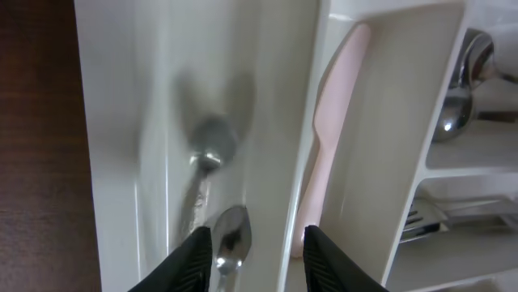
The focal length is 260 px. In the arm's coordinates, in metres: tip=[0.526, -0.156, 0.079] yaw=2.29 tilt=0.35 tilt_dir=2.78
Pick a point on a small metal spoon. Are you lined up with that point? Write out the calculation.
Small metal spoon: pixel (205, 154)
Where the gripper would land: (219, 163)
Gap right in the image ≈ -0.008 m
Gap up in the image ≈ 0.007 m
Image right, in the arm's axes = (cos(yaw), sin(yaw)) = (cos(2.29), sin(2.29)) = (-0.659, 0.752)
Image up, in the arm's axes = (-sin(yaw), cos(yaw)) = (-0.752, -0.659)
Move = gap right × image right + gap up × image up = -0.008 × (-0.659, 0.752) + 0.007 × (-0.752, -0.659) = (0.000, -0.011) m
Goal = tip + move = (0.526, -0.156) + (0.000, -0.011) = (0.526, -0.167) m
Distance to move = √(0.000² + (-0.011)²) = 0.011 m
Lined up (within 0.02 m)? 0.011 < 0.02, so yes
